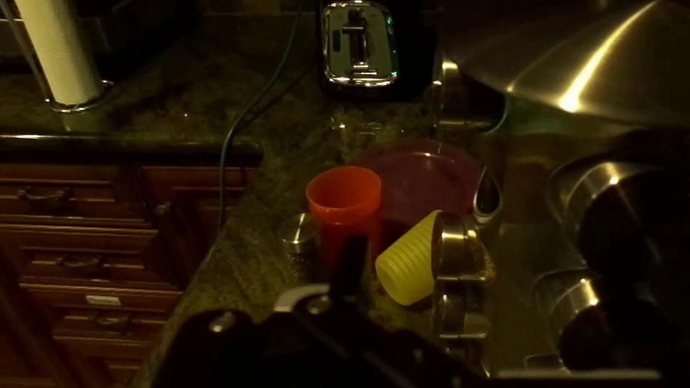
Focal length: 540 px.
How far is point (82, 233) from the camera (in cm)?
103.7
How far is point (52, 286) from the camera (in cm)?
113.7
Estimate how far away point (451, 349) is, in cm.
38.9
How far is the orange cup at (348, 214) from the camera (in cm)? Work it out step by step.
True span ≈ 6.1 cm
Endpoints: (318, 221), (378, 209)
Apparent span = √((378 − 318)² + (221 − 209)²) = 61 px
Depth = focal length × true span / apparent span = 540 × 6.1 / 61 = 54.0 cm
